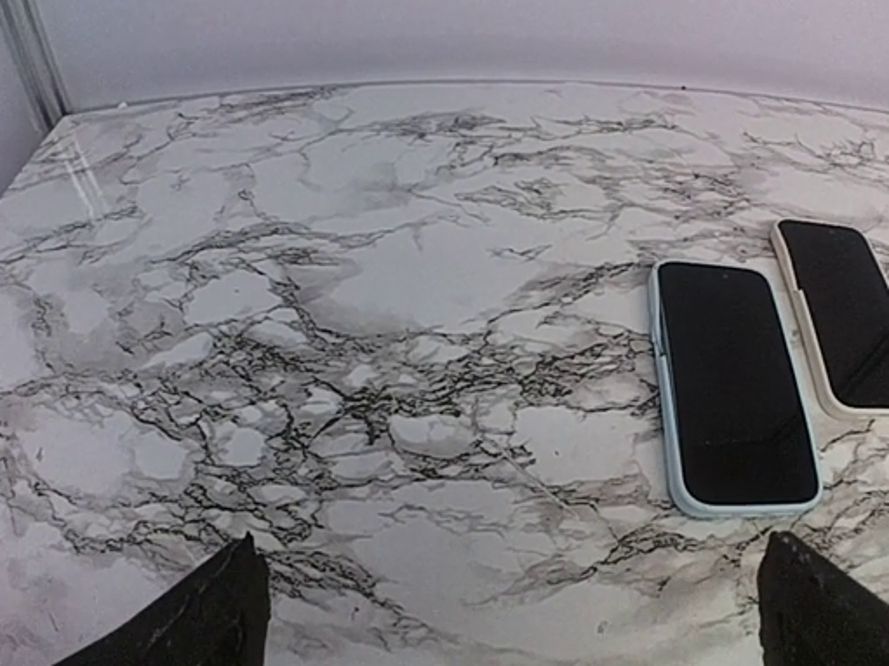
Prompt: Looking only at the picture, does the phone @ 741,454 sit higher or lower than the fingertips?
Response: higher

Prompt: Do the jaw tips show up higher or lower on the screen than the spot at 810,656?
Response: higher

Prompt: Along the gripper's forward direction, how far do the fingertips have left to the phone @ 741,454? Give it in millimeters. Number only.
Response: 128

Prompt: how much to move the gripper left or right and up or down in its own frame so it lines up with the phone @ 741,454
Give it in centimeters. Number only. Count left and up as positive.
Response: -10.7, -9.1

